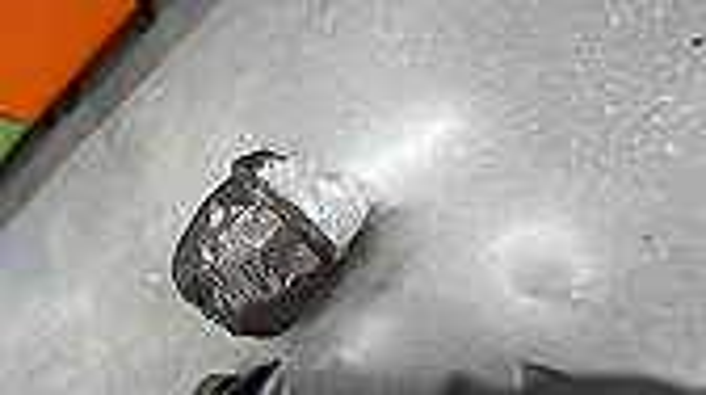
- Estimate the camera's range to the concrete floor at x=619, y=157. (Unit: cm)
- 56.7 cm
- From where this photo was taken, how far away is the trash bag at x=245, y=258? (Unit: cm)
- 57.9 cm
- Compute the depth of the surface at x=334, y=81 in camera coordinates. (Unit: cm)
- 82.6 cm
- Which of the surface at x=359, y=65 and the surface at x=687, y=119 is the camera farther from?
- the surface at x=359, y=65
